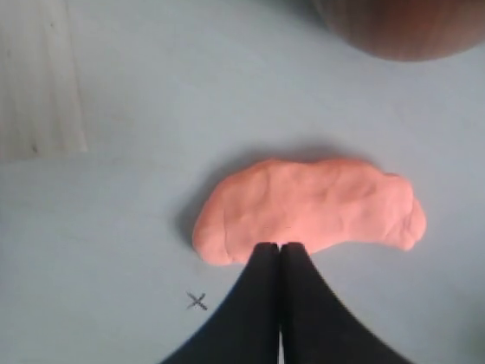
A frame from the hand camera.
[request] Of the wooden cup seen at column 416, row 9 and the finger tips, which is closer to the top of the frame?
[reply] the wooden cup seen at column 416, row 9
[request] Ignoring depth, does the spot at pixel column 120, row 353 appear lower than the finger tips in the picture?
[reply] yep
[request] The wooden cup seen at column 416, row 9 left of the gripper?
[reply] nope
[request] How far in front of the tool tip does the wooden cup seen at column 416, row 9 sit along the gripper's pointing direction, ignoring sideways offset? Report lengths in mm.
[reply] 6
